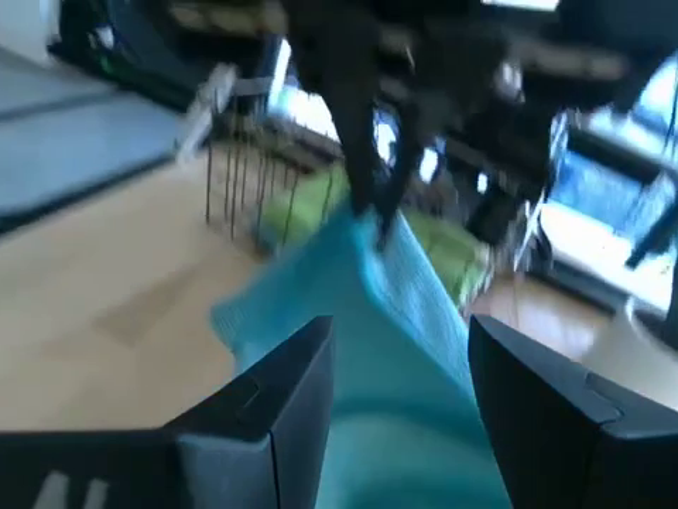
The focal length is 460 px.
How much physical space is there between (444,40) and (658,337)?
0.42m

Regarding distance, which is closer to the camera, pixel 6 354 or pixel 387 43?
pixel 387 43

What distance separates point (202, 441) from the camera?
0.04 meters

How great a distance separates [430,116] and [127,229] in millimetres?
320

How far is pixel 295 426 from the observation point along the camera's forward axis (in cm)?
6.9

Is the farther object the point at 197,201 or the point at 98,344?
the point at 197,201

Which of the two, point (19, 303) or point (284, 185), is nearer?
point (19, 303)

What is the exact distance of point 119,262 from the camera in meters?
0.36

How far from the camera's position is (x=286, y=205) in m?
0.46

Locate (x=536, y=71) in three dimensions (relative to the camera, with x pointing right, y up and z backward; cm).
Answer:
(7.1, 6.6, -16.1)

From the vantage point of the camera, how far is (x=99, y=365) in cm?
28.6

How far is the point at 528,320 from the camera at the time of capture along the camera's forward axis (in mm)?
493

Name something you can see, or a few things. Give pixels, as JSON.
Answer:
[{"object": "towel", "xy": [397, 296]}]

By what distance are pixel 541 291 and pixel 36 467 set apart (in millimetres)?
593

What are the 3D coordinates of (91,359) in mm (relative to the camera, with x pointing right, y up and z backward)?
(-152, -65, -288)

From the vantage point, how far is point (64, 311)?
0.31 m

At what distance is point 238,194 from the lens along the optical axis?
1.665 feet
